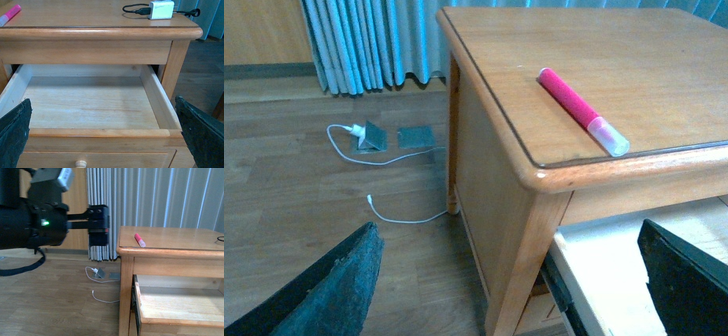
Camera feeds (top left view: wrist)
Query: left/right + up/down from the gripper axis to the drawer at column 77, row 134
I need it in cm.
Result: 2.1 cm to the left, 14.7 cm down.
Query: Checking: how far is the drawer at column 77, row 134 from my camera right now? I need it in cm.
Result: 25.6 cm.
